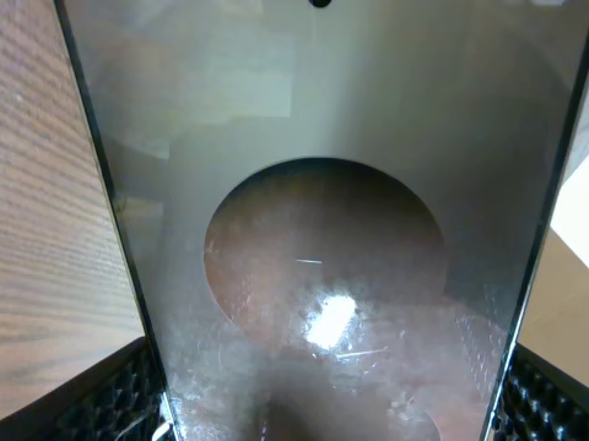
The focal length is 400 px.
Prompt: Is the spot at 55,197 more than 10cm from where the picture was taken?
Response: Yes

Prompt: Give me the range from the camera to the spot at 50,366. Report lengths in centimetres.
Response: 25.8cm

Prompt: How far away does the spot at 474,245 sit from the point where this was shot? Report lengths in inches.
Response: 2.9in

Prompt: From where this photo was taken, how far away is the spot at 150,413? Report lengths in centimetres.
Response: 9.4cm

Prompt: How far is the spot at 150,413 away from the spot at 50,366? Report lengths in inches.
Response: 8.1in

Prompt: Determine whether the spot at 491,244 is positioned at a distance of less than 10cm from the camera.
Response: Yes

